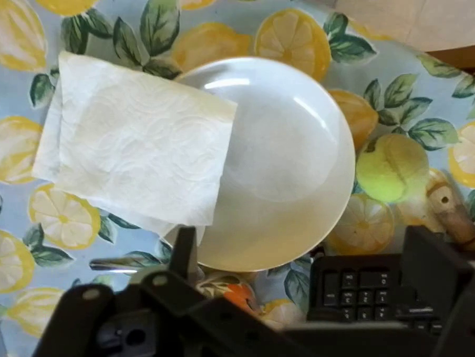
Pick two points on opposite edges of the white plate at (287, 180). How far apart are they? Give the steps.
Physical size ≈ 21.0 cm
Opposite edges: (258, 58), (283, 264)
Size in pixels = sqrt((283 - 258)^2 + (264 - 58)^2) = 208 px
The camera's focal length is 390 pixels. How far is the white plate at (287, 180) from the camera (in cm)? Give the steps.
Depth = focal length * physical size / size in pixels = 390 * 21.0 / 208 = 39.4 cm
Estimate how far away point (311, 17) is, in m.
0.357
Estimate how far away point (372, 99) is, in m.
0.383
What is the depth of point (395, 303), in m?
0.418
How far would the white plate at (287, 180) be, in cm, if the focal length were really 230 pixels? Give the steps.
Depth = focal length * physical size / size in pixels = 230 * 21.0 / 208 = 23.2 cm
